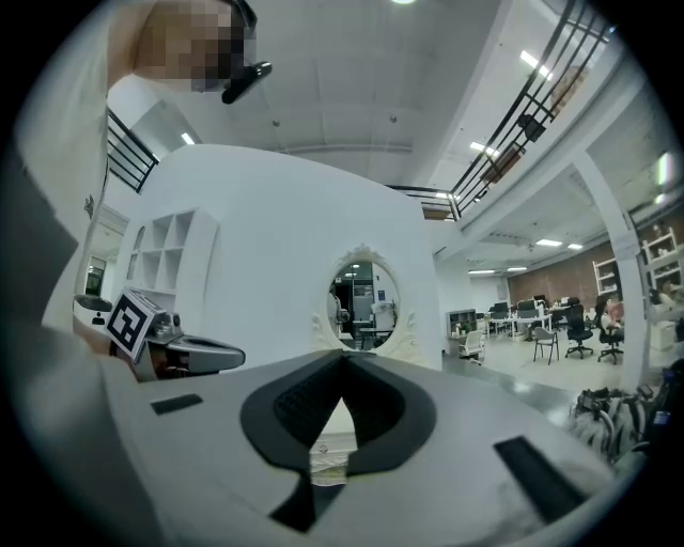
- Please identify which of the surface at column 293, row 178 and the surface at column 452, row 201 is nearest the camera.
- the surface at column 293, row 178
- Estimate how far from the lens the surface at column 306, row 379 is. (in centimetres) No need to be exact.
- 7 cm
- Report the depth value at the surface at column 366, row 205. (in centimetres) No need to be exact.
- 116 cm
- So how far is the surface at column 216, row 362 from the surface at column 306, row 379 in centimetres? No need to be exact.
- 18 cm
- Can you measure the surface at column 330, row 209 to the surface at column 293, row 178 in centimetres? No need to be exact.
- 49 cm
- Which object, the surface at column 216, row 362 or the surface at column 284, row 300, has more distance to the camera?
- the surface at column 284, row 300
